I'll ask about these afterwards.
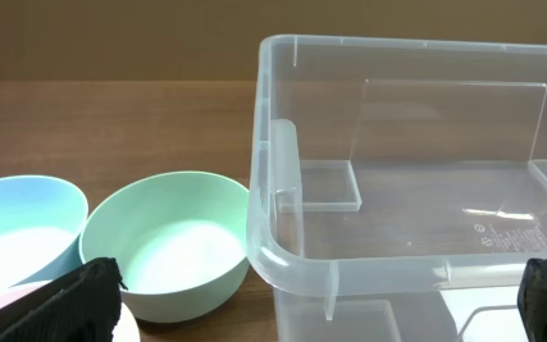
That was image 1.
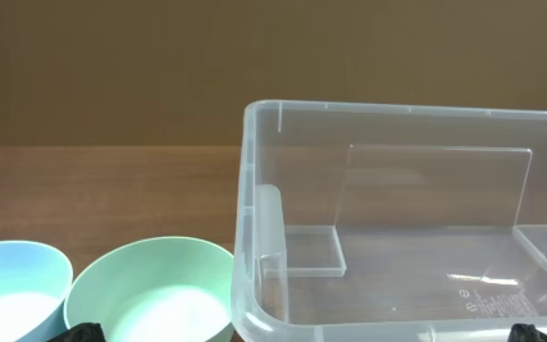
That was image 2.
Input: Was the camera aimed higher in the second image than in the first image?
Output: Yes
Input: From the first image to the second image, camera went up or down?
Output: Up
